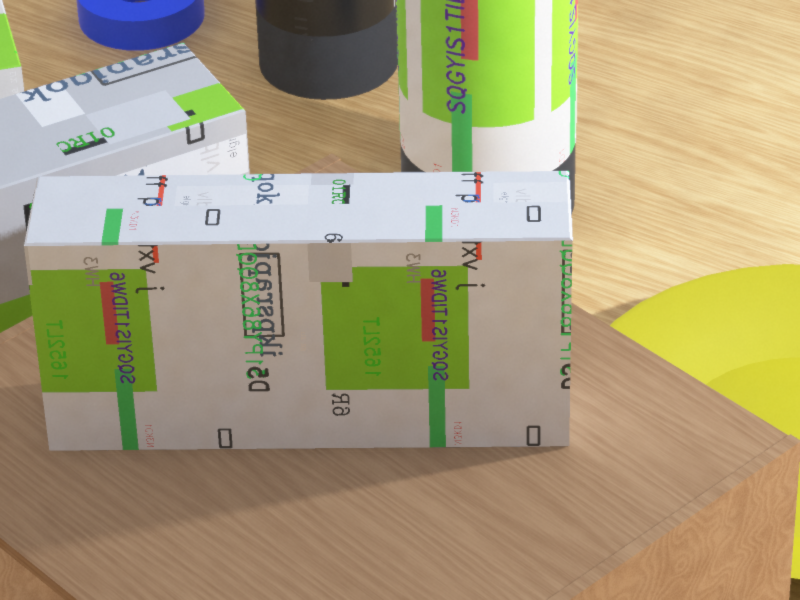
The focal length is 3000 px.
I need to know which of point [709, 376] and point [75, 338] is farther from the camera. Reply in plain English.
Point [709, 376], I'd say.
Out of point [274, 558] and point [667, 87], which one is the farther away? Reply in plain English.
That would be point [667, 87].
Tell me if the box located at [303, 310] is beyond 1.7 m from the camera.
no
